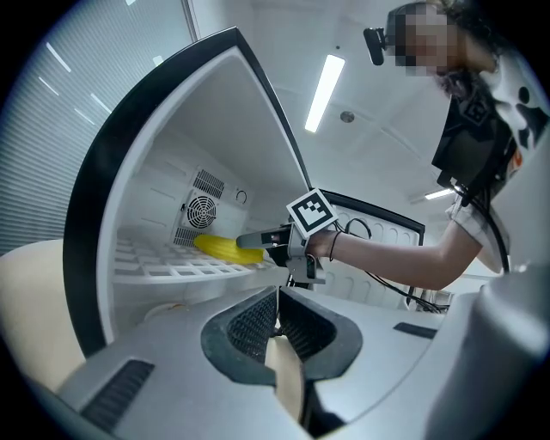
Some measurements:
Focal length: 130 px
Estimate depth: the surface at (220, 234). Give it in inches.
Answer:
The camera is 14.4 inches from the surface at (220, 234).
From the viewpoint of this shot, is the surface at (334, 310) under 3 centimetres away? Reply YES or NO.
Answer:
NO.
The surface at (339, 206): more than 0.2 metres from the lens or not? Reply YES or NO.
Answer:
YES.
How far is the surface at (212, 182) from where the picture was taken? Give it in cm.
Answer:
The surface at (212, 182) sits about 31.3 centimetres away.
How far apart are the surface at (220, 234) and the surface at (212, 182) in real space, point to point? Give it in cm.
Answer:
~15.0 centimetres
